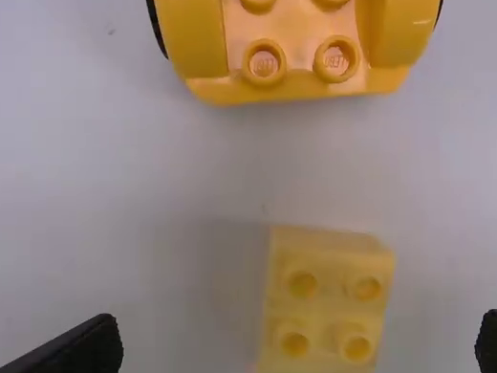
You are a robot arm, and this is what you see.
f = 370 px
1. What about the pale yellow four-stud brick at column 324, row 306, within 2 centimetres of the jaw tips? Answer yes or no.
yes
